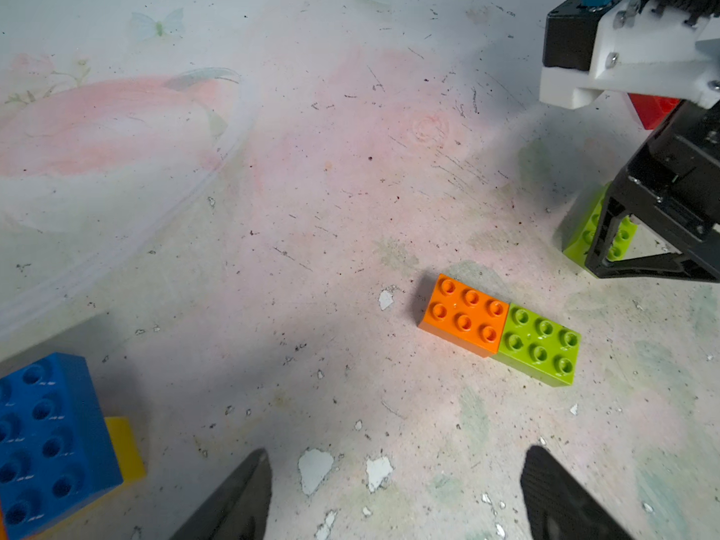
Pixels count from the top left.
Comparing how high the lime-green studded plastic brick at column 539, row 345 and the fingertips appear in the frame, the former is higher.
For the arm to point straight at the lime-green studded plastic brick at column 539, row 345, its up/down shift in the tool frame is 1.7 inches down.
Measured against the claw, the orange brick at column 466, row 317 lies right.
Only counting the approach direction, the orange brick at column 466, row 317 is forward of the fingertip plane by 4.0 inches.
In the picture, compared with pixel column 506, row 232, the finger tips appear lower.
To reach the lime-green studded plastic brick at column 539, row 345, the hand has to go right.
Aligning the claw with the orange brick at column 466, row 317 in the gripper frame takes 1.6 inches right and 1.2 inches down.
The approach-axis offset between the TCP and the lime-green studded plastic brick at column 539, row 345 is 3.7 inches.
